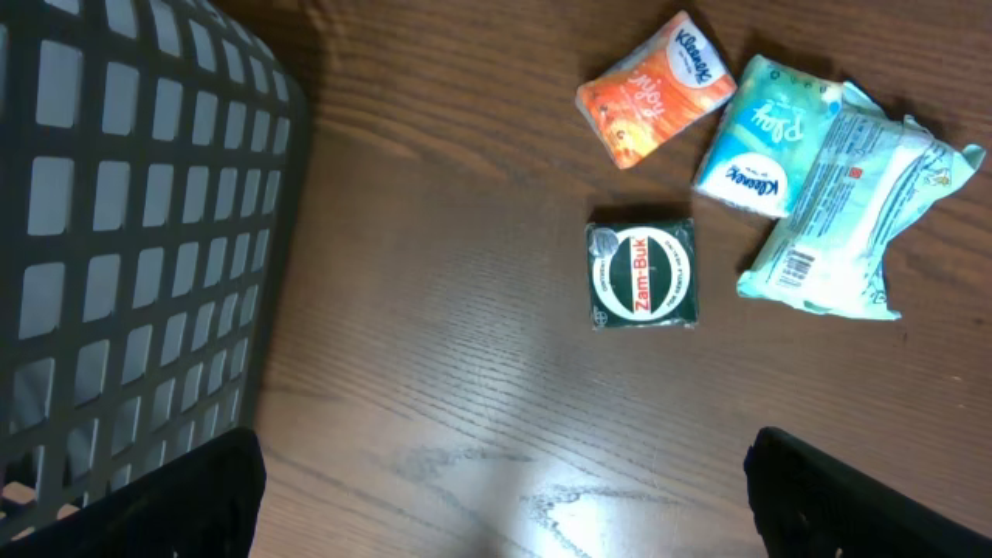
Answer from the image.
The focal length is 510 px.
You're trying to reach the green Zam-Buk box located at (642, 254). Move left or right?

right

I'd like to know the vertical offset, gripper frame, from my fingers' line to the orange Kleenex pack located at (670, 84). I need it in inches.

up: 1.9

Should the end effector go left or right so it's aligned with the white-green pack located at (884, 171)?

right

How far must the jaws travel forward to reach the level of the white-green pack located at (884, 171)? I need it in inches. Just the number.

7.1

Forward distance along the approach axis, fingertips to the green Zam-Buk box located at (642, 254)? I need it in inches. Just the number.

7.8

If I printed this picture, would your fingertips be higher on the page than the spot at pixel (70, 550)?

yes

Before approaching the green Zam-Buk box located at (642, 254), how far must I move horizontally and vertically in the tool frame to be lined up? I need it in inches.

right: 3.2; down: 1.7

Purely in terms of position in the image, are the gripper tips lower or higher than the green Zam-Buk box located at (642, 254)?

lower

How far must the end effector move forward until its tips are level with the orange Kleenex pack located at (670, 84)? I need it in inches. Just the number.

8.5

